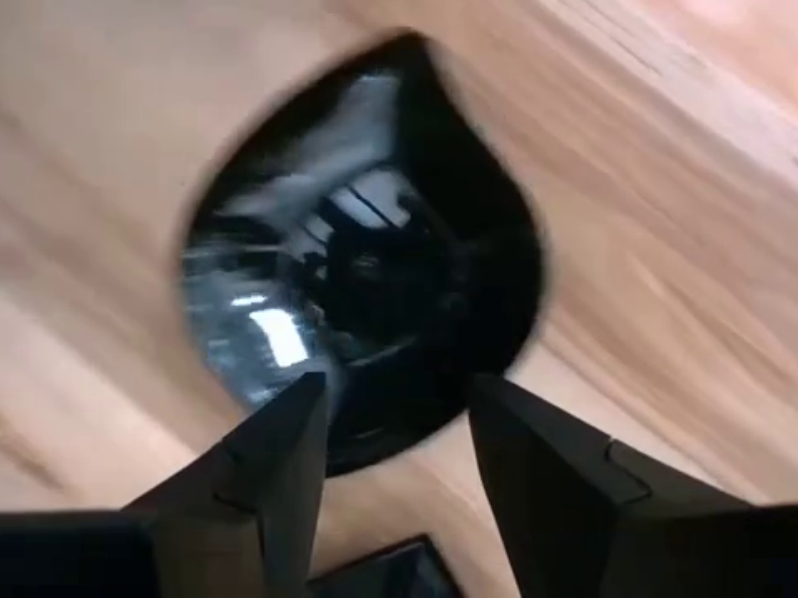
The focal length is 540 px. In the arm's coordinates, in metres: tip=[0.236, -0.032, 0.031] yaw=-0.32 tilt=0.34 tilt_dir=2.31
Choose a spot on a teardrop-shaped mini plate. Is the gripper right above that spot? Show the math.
Teardrop-shaped mini plate: pixel (369, 324)
Going straight down, the gripper lands at: (424, 356)
Offset right in the image ≈ -0.014 m
Offset up in the image ≈ 0.007 m
Image right, in the arm's axes = (cos(yaw), sin(yaw)) = (cos(-0.32), sin(-0.32)) = (0.949, -0.315)
Image up, in the arm's axes = (-sin(yaw), cos(yaw)) = (0.315, 0.949)
Move = offset right * image right + offset up * image up = -0.014 * (0.949, -0.315) + 0.007 * (0.315, 0.949) = (-0.011, 0.011) m
Goal = tip + move = (0.236, -0.032) + (-0.011, 0.011) = (0.225, -0.021) m
Distance to move = sqrt((-0.011)^2 + 0.011^2) = 0.016 m
Lined up (within 0.02 m)? 0.016 < 0.02, so yes
